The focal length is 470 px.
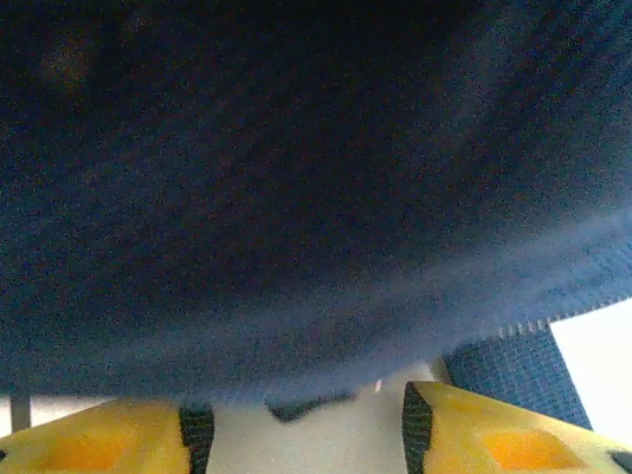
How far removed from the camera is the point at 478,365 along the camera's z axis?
0.098m

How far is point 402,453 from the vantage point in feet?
0.308

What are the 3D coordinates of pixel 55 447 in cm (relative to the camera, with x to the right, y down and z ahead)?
(-3.7, 3.0, 6.5)

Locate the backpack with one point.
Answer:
(278, 183)

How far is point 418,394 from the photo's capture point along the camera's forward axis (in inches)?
3.33

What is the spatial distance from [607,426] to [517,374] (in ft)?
0.073

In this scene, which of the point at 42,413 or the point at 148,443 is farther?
the point at 42,413

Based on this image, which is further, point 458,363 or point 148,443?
point 458,363

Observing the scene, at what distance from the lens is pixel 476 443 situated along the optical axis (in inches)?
2.67

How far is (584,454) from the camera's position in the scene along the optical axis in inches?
2.56

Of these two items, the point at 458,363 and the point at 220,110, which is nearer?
the point at 220,110

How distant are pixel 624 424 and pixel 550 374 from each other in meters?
0.018

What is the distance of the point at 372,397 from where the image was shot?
96 mm

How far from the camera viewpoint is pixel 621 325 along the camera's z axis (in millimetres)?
103

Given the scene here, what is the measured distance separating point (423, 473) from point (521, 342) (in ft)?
0.113

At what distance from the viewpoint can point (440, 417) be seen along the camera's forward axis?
0.246ft

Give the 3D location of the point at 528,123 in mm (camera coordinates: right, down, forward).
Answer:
(27, -14, 60)

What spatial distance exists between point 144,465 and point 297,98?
0.051 metres
